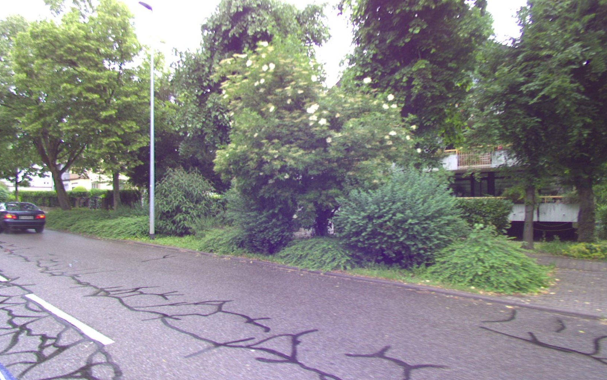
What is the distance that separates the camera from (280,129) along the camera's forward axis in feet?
29.2

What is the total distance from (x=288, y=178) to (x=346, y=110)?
2059mm

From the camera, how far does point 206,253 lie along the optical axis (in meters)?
10.5

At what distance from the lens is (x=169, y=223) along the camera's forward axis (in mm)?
14394

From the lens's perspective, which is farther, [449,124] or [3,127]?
[3,127]

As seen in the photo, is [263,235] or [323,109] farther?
[263,235]

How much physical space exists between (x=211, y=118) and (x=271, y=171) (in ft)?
27.8

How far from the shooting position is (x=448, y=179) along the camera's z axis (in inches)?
346

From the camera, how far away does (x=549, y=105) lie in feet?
30.8

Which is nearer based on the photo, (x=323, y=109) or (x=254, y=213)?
(x=323, y=109)

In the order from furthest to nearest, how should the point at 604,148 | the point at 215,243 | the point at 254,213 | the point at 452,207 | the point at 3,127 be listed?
the point at 3,127, the point at 604,148, the point at 215,243, the point at 254,213, the point at 452,207

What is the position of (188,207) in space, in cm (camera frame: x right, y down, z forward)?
(-447, 64, 1411)

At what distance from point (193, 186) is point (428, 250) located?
1009 centimetres

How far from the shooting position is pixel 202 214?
50.2 feet

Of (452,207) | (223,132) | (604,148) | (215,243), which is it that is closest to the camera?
(452,207)

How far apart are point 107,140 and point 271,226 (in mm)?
9299

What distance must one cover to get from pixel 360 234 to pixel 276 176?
2.33 m

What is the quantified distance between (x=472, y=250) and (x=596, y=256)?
454 centimetres

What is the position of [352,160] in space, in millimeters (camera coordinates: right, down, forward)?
(1152, -661, 8733)

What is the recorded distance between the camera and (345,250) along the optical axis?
27.1 ft

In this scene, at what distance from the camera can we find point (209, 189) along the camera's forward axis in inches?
607

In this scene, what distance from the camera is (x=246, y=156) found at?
8.96m

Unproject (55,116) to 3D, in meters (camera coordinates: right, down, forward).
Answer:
(-10.94, -3.16, 15.90)
